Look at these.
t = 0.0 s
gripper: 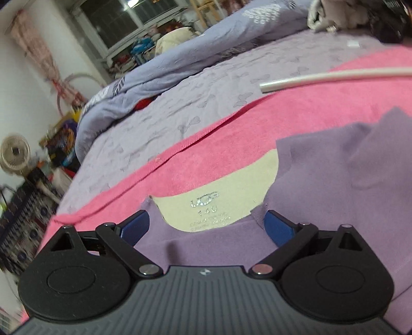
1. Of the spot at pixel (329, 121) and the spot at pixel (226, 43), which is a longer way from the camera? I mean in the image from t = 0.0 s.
The spot at pixel (226, 43).
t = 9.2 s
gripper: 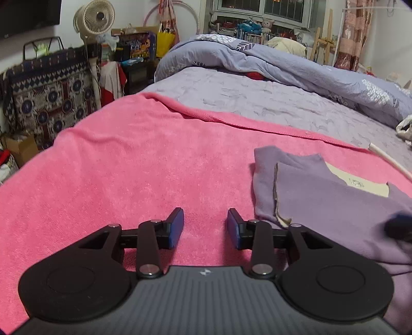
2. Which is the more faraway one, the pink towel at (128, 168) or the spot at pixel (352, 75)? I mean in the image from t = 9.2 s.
The spot at pixel (352, 75) is the farther one.
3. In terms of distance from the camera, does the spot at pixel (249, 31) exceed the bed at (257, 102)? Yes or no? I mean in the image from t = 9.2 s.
Yes.
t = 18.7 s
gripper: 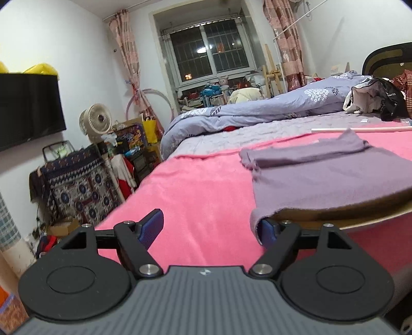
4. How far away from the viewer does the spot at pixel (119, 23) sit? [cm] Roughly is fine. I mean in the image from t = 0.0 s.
Estimated at 205 cm.
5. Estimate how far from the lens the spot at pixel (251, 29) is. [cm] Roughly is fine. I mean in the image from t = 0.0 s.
The depth is 65 cm.
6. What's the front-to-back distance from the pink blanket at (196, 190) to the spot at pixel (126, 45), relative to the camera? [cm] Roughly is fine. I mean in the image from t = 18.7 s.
The spot at pixel (126, 45) sits 173 cm further back.
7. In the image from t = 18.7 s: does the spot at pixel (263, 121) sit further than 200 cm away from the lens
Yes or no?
No.
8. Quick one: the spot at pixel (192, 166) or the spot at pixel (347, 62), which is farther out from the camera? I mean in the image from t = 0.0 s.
The spot at pixel (347, 62) is the farther one.
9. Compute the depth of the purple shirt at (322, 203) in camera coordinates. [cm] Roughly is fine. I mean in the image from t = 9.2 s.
Somewhere near 16 cm.
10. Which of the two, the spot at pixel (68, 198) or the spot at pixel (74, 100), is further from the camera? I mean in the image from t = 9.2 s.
The spot at pixel (74, 100), it's more distant.
